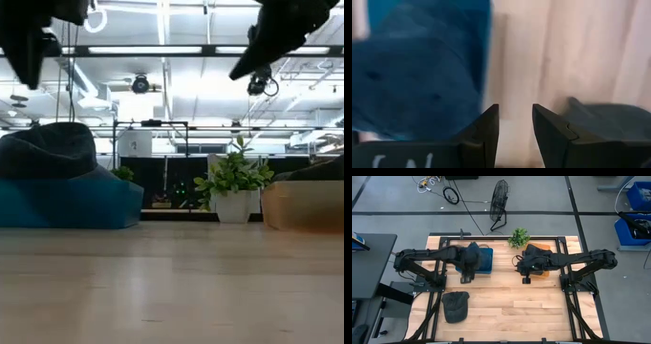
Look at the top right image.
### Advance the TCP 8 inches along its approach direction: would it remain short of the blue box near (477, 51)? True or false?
False.

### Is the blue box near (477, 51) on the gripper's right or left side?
Left.

